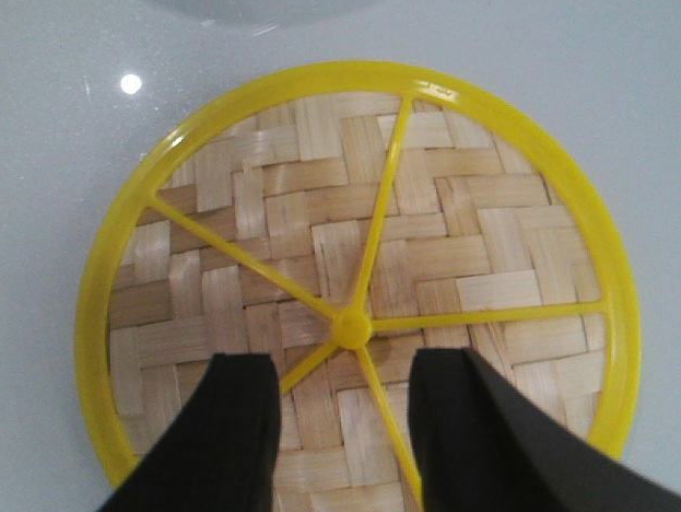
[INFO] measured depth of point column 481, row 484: 7.8 centimetres
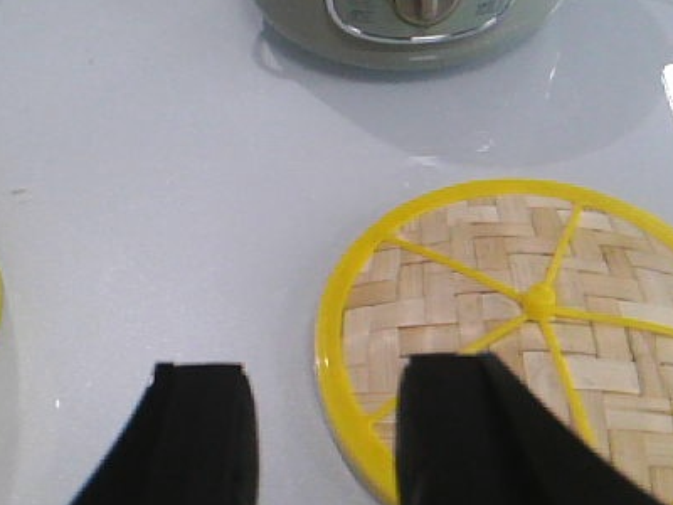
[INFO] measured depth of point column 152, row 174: 53.4 centimetres
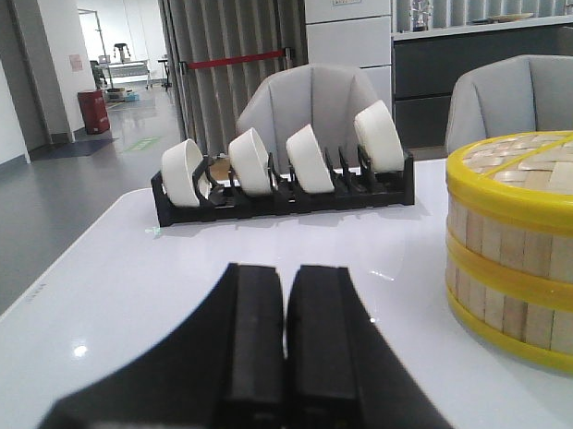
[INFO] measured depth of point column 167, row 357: 7.8 centimetres
